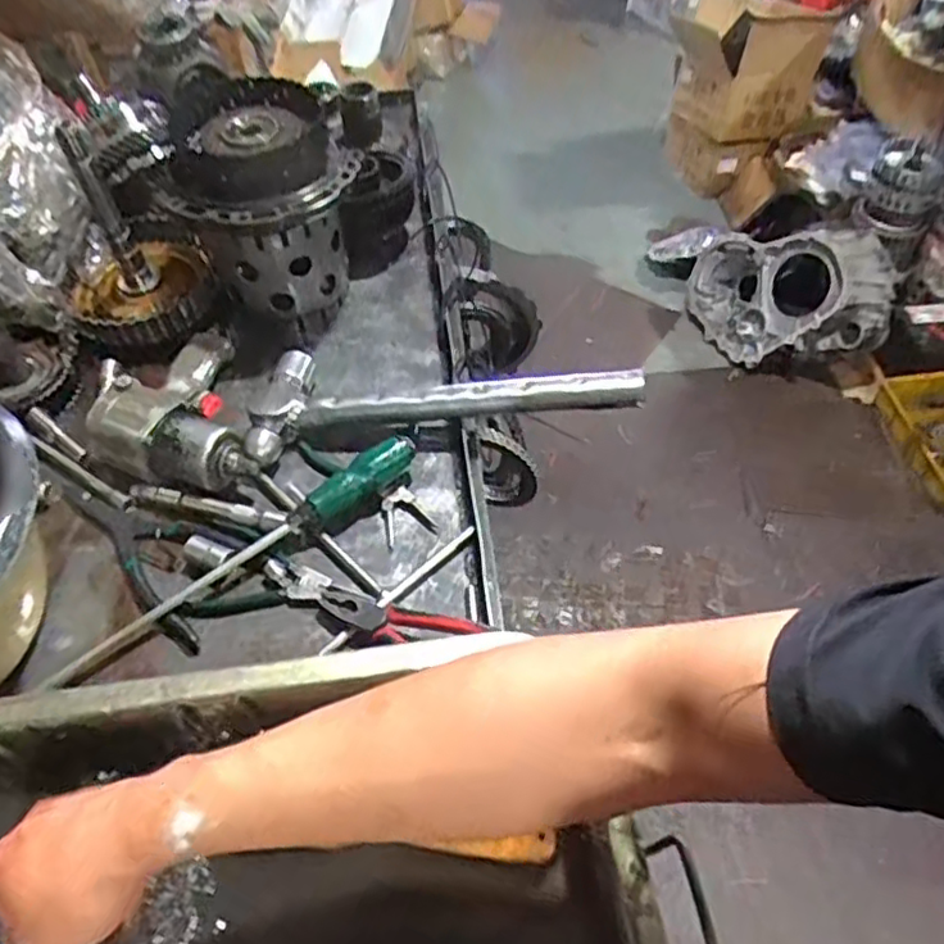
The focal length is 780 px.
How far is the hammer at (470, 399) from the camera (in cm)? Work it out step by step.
Opposite edges: (244, 439), (643, 374)
True size across the view ≈ 39.8 cm
Size in pixels = √((643 - 244)² + (439 - 374)²) = 404 px
Depth = focal length · true size / size in pixels = 780 · 39.8 / 404 = 76.8 cm
